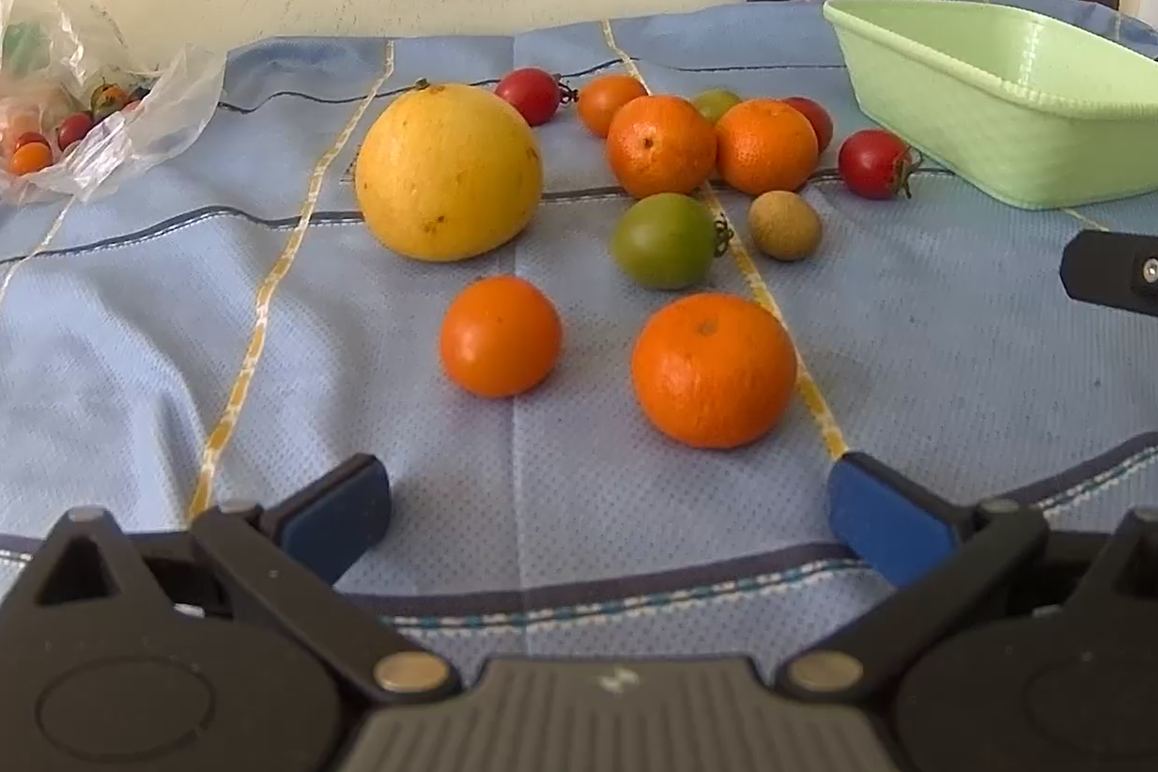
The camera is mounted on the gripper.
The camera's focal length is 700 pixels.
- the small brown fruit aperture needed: 2.5 cm.
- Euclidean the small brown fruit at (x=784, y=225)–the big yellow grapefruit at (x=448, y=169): 10.7 cm.
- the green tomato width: 3.1 cm.
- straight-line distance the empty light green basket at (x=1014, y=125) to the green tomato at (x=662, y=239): 15.0 cm.
